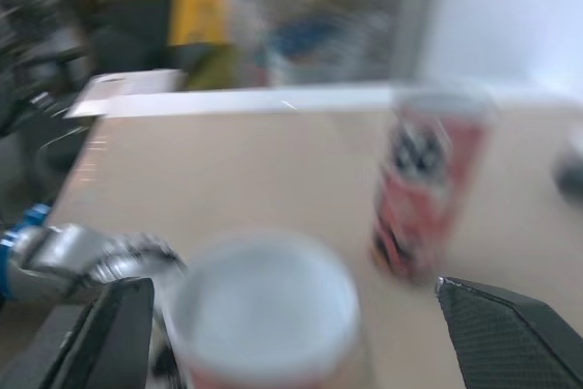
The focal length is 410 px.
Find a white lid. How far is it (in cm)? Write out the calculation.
Position in the image: (262, 311)
Edge pixels: (166, 323), (358, 302)
Size in pixels = √((358 − 166)² + (323 − 302)²) = 193 px
Real size ≈ 7.0 cm
Depth = focal length × real size ÷ size in pixels = 410 × 7.0 ÷ 193 = 14.9 cm
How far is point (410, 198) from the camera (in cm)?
32.4
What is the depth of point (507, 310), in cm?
7.6
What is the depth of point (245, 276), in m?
0.165
